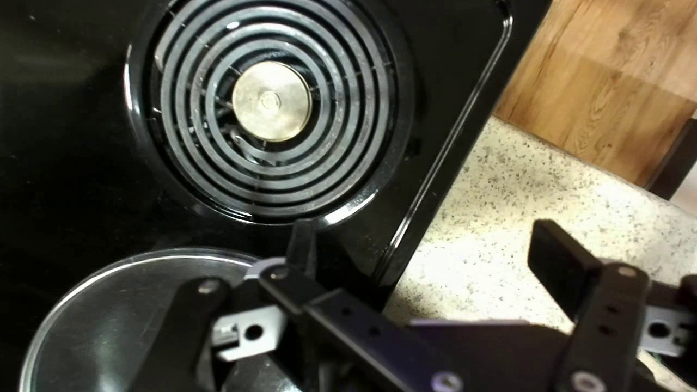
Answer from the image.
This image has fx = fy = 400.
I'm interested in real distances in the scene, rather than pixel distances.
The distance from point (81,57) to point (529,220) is 0.43 m.
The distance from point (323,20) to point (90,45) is 0.19 m.
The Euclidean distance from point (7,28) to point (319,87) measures 0.25 m.
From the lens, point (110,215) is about 0.35 m away.
